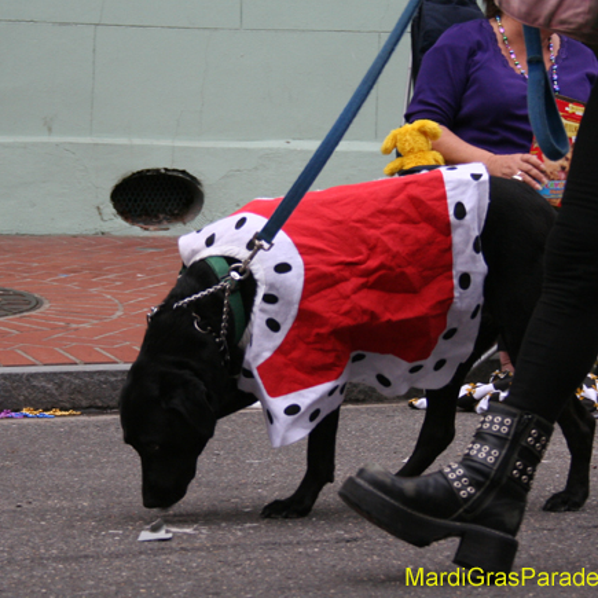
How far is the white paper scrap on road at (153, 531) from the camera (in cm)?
564.5
